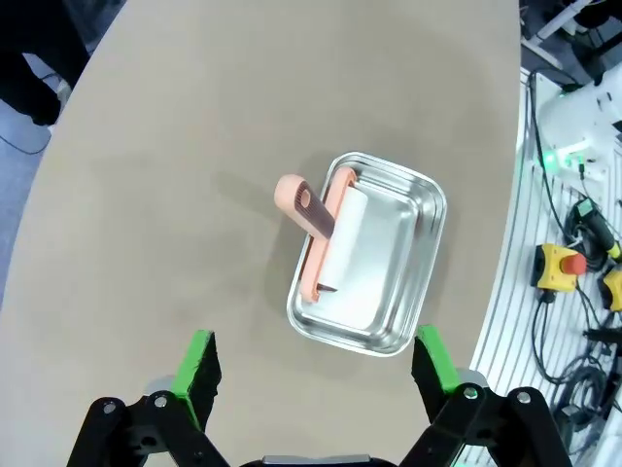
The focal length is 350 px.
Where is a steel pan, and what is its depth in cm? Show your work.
Location: (373, 283)
Edge pixels: (306, 236), (431, 274)
Apparent size = √((431 - 306)² + (274 - 236)²) = 131 px
Physical size ≈ 12.9 cm
Depth = focal length · physical size / apparent size = 350 · 12.9 / 131 = 34.5 cm
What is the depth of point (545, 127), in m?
0.581
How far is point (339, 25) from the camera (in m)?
0.410
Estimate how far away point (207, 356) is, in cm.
12.7
